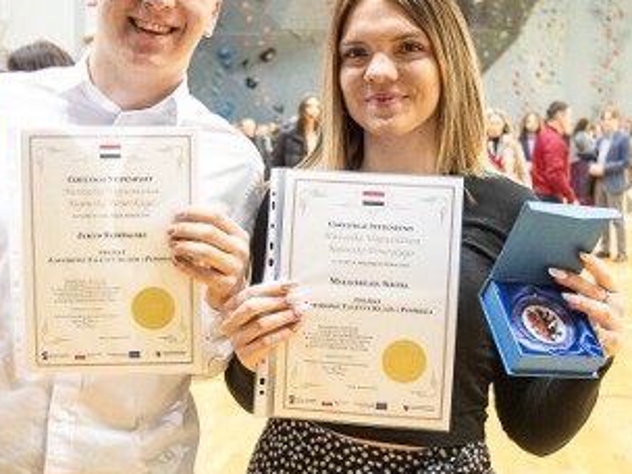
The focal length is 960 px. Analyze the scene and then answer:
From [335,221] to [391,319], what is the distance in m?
0.17

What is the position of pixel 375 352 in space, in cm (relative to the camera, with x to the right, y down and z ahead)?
(9, 17, 142)

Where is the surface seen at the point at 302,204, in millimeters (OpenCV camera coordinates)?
(-21, -47, 1410)

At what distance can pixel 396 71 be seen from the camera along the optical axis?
157 cm

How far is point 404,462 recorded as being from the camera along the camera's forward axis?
4.97 feet

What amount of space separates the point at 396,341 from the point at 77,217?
0.50m

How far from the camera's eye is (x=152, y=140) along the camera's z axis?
1294mm

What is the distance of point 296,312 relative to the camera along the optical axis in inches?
53.4

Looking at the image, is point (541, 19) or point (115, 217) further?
point (541, 19)

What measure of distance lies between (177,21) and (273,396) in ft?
1.90

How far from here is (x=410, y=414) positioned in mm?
1419

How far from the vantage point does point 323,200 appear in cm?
141

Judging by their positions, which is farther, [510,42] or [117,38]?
[510,42]

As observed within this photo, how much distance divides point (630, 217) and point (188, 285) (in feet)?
47.0

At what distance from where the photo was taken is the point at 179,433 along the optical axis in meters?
1.45

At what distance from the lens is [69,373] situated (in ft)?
4.36

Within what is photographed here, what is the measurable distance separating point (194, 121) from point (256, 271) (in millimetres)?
259

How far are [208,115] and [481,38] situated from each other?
18224mm

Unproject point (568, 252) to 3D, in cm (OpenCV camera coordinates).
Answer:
(36, 2, 139)

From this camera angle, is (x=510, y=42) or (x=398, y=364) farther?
(x=510, y=42)

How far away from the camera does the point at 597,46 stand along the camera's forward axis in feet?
65.8
